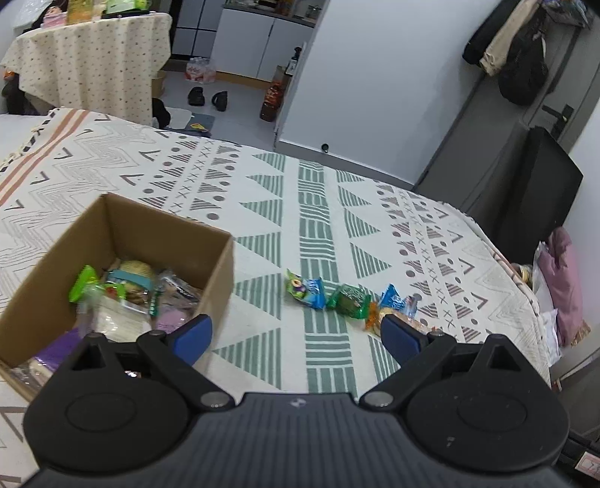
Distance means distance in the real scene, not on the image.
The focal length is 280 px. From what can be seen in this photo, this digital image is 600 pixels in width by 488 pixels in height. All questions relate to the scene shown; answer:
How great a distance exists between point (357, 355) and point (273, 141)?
4.840 ft

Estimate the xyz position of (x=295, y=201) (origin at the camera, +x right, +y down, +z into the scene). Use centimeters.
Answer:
(-0.2, -8.6, 47.9)

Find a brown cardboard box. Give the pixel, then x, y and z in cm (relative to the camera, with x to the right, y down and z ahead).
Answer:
(216, 278), at (-5.9, 2.0, 19.9)

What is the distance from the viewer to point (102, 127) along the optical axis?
459 mm

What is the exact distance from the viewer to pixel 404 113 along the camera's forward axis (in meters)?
1.295

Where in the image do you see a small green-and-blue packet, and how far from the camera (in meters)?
(306,292), 0.320 meters

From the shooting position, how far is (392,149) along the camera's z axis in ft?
4.818

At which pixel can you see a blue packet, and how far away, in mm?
(394,298), 348 mm

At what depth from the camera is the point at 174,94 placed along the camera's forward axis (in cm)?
168.0

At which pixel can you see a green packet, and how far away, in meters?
(351, 300), 0.321 meters

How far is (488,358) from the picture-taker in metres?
0.070

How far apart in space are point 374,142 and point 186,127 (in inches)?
41.94

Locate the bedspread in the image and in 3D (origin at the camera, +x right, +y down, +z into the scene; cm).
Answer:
(323,210), at (4.4, -6.8, 47.2)

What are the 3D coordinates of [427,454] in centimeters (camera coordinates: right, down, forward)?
(2.6, 4.1, 4.0)

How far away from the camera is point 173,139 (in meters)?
0.496

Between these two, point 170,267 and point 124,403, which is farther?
point 170,267

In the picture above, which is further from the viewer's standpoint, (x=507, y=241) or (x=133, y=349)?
(x=507, y=241)

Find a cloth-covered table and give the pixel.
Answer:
[90, 56]

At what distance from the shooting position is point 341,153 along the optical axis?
4.938 feet

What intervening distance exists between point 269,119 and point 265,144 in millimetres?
324

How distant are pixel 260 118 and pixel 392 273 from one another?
5.371ft

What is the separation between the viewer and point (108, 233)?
250mm

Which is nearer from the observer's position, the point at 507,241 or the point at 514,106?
the point at 507,241
